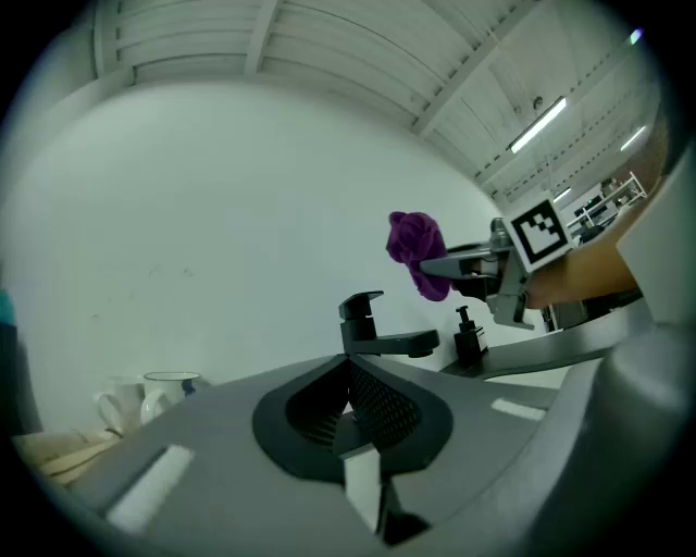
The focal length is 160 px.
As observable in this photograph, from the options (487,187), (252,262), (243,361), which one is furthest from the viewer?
(487,187)

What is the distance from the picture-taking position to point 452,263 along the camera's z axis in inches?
7.39

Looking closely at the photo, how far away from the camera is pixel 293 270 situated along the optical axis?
0.969 ft

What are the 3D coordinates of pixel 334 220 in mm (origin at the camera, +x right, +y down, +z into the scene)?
(-34, -137, 390)

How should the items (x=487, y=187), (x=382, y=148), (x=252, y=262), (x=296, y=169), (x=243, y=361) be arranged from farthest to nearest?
1. (x=487, y=187)
2. (x=382, y=148)
3. (x=296, y=169)
4. (x=252, y=262)
5. (x=243, y=361)

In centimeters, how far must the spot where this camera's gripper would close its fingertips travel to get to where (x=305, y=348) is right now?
17.3

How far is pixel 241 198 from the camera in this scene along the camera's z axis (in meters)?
0.306

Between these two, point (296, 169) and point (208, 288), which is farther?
point (296, 169)

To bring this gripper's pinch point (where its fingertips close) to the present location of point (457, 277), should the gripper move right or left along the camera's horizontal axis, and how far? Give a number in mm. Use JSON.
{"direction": "right", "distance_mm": 133}

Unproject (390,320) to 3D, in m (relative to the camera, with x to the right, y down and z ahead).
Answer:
(0.093, 0.097, 0.343)

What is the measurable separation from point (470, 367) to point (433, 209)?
2.152 feet

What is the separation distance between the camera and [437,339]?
139 millimetres

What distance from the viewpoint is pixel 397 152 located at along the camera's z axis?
2.779 ft

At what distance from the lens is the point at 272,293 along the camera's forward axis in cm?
26.3

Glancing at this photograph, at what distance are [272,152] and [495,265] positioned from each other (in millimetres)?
600

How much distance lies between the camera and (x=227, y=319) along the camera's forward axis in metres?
0.217

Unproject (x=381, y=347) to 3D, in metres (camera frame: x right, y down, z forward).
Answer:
(0.035, 0.077, 0.166)

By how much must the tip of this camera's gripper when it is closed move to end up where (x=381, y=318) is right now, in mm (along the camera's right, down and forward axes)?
(61, 36, 225)

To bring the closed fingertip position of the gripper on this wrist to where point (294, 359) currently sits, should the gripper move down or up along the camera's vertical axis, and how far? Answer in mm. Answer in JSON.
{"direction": "down", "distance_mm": 79}

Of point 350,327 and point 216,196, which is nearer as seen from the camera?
point 350,327

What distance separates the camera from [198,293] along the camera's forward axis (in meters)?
0.209

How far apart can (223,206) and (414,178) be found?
0.852m

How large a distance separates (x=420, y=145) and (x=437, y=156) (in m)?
0.310

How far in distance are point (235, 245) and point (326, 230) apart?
0.195 m

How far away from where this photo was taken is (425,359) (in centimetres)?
33.6

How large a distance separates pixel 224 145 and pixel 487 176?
4.110 metres

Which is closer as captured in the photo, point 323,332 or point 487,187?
point 323,332
